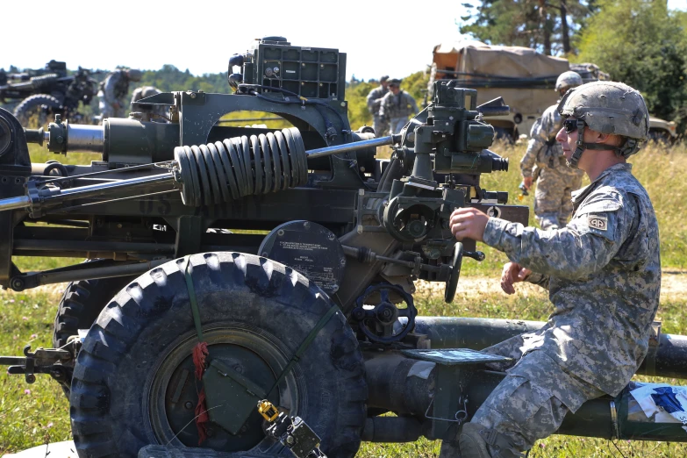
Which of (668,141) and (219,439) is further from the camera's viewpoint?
(668,141)

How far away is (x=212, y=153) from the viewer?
4516 mm

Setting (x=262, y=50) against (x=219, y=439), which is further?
(x=262, y=50)

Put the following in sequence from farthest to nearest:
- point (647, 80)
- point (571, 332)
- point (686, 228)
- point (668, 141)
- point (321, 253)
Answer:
point (647, 80)
point (668, 141)
point (686, 228)
point (321, 253)
point (571, 332)

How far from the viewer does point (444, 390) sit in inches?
162

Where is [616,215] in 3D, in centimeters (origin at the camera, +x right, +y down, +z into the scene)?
(114, -6, 372)

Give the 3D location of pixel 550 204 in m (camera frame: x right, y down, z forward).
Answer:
(2.39, -0.28, 10.30)

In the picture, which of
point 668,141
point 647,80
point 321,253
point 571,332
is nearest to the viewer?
point 571,332

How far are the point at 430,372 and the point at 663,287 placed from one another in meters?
6.68

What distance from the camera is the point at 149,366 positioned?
12.8 ft

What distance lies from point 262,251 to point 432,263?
109cm

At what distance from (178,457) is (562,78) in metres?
7.50

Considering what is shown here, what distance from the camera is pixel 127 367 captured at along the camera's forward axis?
12.7 feet

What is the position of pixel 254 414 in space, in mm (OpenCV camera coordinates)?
(-405, 841, 4035)

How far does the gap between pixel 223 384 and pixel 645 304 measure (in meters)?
1.90

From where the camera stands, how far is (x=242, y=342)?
4.07 m

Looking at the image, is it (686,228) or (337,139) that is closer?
(337,139)

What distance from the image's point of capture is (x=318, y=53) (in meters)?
5.40

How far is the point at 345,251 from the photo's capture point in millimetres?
4941

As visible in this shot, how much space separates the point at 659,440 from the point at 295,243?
2.04 m

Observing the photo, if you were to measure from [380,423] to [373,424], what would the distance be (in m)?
0.03

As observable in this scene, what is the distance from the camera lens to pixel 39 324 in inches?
312

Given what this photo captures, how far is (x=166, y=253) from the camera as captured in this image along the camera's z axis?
17.3 feet
